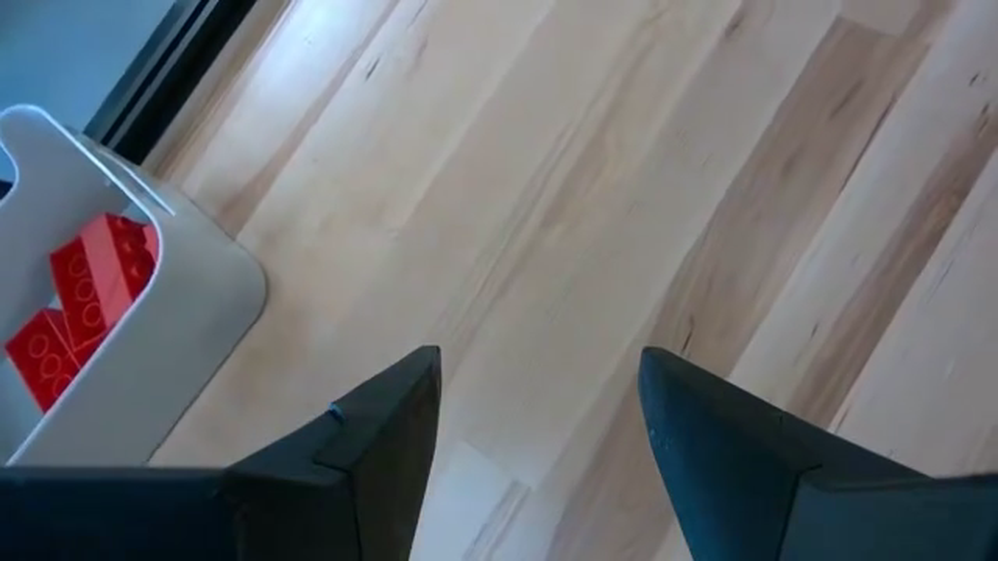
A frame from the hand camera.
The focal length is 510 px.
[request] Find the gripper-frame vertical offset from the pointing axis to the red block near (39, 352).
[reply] 78 millimeters down
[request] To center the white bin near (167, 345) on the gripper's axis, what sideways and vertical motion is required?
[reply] 167 millimeters left, 51 millimeters down
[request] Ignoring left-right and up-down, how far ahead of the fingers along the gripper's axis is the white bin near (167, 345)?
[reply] Around 113 millimeters
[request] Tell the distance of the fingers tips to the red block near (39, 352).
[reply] Around 326 millimeters
